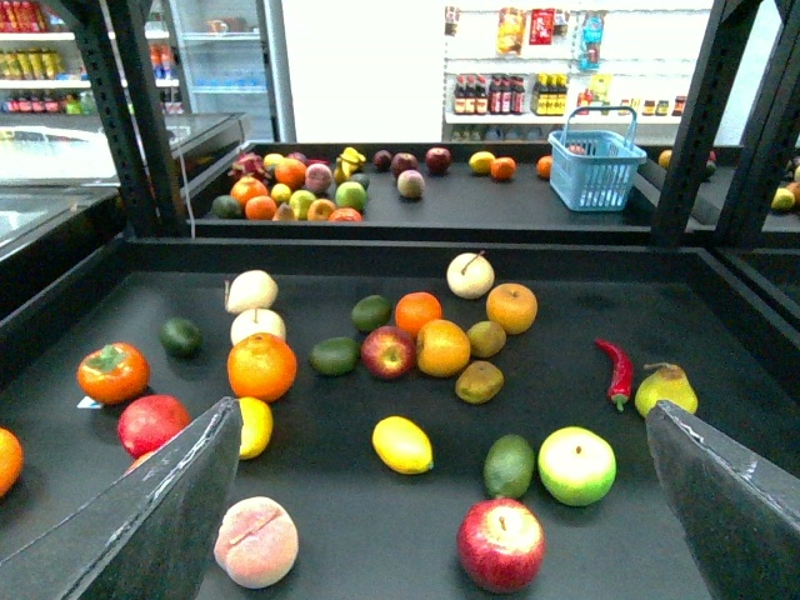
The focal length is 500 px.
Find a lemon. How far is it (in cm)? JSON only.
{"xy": [403, 446], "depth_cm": 60.2}
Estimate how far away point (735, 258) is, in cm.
97.2
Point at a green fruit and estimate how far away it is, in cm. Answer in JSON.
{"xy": [509, 465], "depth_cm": 57.1}
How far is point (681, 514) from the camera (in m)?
0.087
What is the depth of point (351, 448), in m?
0.649
